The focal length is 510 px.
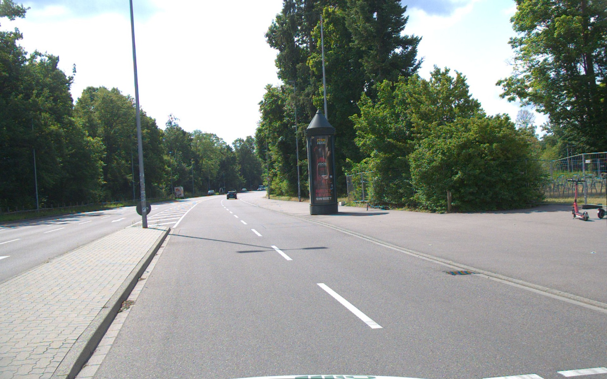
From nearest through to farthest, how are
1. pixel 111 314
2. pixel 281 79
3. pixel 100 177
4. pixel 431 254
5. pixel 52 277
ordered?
pixel 111 314, pixel 52 277, pixel 431 254, pixel 281 79, pixel 100 177

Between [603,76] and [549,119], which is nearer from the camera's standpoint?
[603,76]

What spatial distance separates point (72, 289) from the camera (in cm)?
793

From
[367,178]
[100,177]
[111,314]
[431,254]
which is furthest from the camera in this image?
[100,177]

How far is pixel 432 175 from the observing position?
76.5 ft

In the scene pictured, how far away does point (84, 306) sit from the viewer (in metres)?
6.60

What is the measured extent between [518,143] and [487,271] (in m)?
12.2

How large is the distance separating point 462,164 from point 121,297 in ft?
58.2

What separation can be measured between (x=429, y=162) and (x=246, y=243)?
10579 mm

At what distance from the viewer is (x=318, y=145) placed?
27.1 m

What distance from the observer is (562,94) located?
45.1m

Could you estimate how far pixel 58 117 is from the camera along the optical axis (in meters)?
50.3

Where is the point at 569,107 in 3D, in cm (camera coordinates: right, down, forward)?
(2488, -719, 4868)

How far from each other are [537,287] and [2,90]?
54.2 m

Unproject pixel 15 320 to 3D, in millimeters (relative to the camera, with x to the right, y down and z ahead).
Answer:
(-3502, 1528, 6112)

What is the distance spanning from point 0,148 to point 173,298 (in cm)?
4534

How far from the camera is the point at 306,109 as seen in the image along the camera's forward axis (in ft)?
166

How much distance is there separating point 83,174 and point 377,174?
45.2 meters

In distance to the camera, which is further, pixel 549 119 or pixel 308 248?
pixel 549 119

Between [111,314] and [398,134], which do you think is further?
[398,134]

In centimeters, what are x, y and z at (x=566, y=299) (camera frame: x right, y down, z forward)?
(357, 149, 707)

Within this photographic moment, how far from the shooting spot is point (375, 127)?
2875 centimetres

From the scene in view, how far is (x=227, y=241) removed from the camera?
1604 cm
